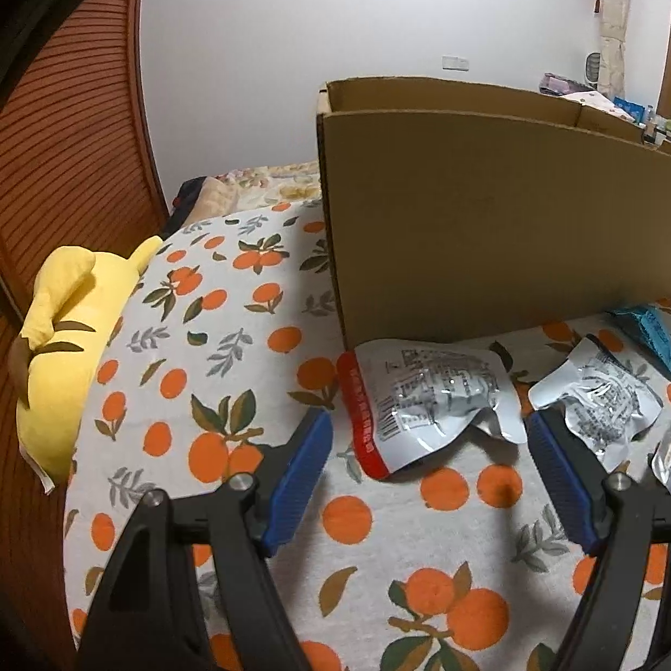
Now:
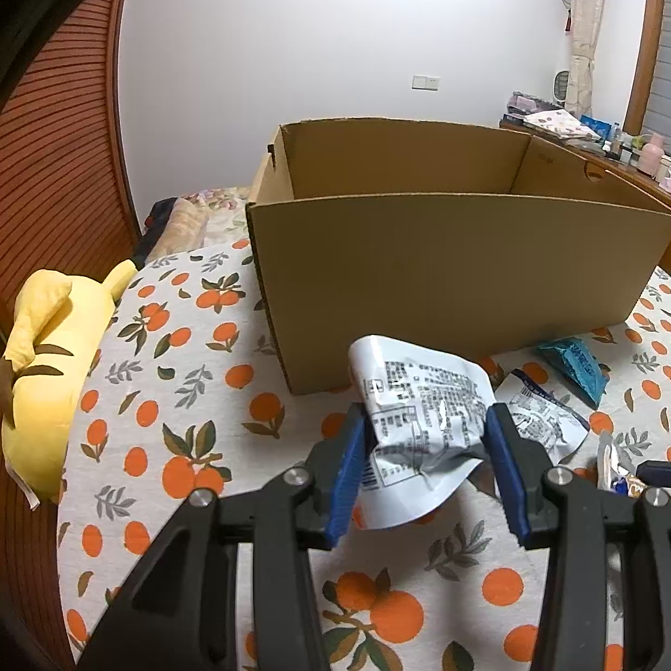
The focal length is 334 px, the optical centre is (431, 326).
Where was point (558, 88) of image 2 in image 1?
[590, 69]
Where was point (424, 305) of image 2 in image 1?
[511, 253]
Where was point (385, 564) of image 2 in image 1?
[465, 557]
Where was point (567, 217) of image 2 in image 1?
[653, 169]
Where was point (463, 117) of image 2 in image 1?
hidden
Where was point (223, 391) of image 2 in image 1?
[265, 356]
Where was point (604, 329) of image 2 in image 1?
[668, 300]
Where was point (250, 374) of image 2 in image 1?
[297, 337]
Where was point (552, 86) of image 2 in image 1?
[583, 68]
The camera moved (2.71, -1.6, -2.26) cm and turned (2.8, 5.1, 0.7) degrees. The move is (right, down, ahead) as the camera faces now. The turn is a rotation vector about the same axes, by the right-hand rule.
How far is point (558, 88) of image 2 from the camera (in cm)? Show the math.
Match in image 1: (590, 69)
Lens distortion: too large to triangulate
Estimated depth ~ 183.9 cm
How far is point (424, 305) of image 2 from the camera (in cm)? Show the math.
Match in image 1: (511, 253)
Lens distortion: small
With the camera's turn undone = (511, 253) rotated by (-2.8, -5.1, -0.7) degrees = (479, 270)
Disparity in x = 479 - 424 = 55 px
Pixels from centre = 479 - 431 = 48 px
Depth = (focal length * move right - pixels from centre * move ahead) / disparity = (334 * 2.71 - 48 * (-2.26)) / 55 = (905.14 - (-108.48)) / 55 = 1013.62 / 55 = 18.4 cm
